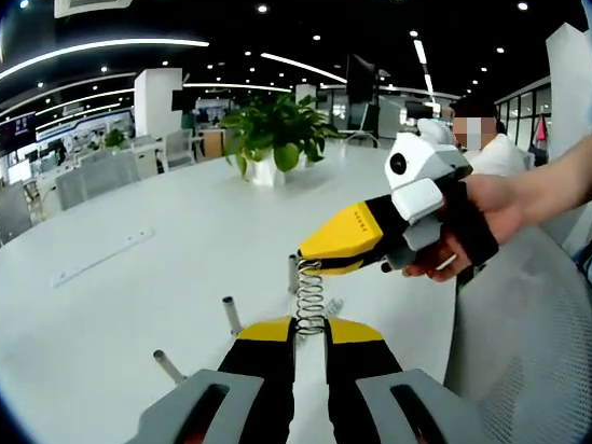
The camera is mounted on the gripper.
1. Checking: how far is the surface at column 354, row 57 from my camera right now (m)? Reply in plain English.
The depth of the surface at column 354, row 57 is 1.433 meters.
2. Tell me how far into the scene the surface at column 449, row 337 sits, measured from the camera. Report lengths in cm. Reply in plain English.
The surface at column 449, row 337 lies at roughly 20.7 centimeters from the camera.
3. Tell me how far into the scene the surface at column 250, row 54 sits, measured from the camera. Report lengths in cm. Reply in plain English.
From the viewpoint of this photo, the surface at column 250, row 54 is 426.8 centimeters away.
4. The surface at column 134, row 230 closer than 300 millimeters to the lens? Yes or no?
No
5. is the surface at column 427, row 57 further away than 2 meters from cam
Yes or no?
Yes
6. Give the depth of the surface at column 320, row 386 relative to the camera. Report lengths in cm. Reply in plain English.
The surface at column 320, row 386 lies at roughly 17.8 centimeters from the camera.
